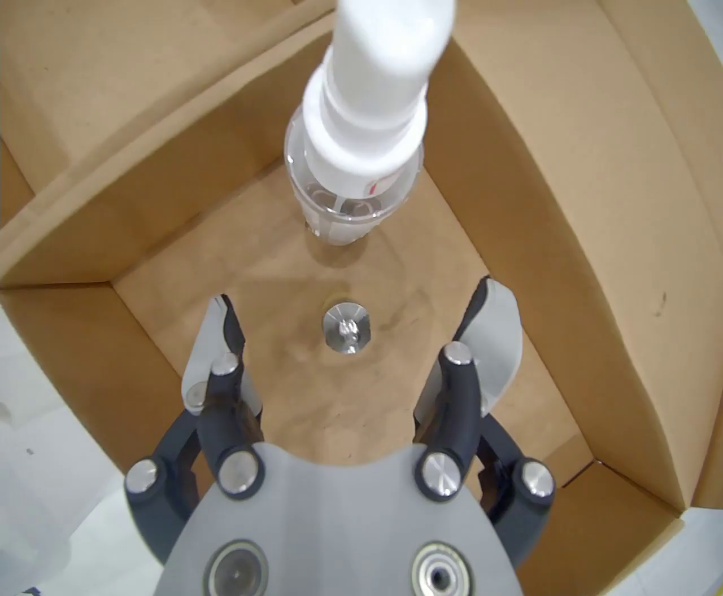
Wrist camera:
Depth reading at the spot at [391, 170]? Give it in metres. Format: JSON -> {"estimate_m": 0.058}
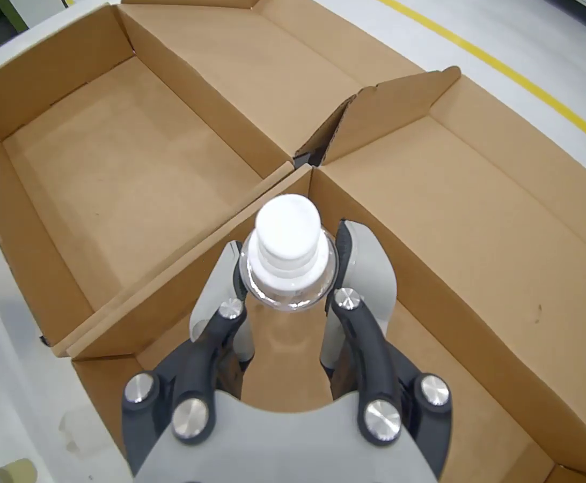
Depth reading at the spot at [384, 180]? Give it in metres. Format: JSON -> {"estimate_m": 0.209}
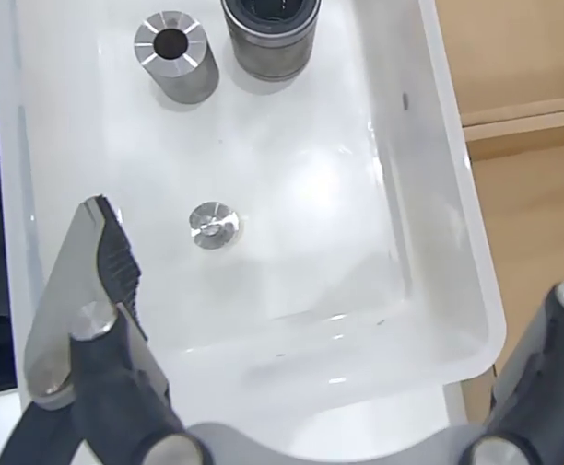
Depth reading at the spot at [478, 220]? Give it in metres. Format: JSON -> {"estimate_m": 0.190}
